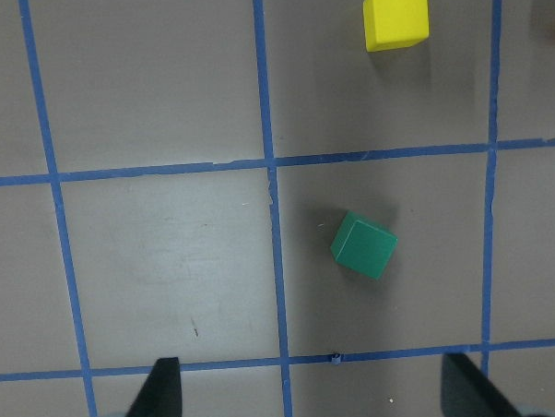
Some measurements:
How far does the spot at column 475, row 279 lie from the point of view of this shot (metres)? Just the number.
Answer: 0.49
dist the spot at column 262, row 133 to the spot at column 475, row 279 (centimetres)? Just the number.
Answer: 30
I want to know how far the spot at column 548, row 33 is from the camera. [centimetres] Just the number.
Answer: 44
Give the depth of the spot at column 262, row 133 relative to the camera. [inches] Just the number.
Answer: 18
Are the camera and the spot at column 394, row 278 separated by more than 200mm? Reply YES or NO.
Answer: YES.
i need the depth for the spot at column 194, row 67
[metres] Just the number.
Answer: 0.45
